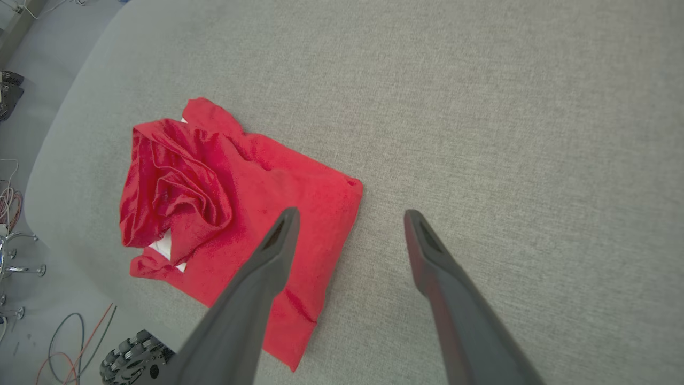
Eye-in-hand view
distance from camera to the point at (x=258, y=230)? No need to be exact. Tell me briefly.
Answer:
Somewhere near 201 mm.
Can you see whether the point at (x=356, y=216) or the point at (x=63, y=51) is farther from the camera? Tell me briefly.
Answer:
The point at (x=63, y=51).
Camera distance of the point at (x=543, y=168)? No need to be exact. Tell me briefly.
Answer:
Around 172 mm.
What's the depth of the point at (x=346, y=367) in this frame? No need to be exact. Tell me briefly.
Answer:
Approximately 191 mm.
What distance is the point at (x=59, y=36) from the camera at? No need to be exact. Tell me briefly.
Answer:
1619 mm from the camera.
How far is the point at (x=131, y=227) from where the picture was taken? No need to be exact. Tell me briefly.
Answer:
Approximately 213 mm.
